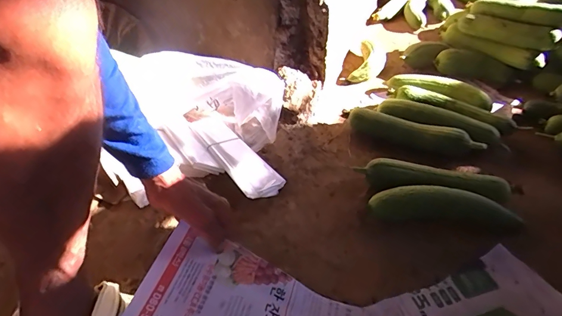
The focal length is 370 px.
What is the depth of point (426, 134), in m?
0.667
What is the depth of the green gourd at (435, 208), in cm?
55.5
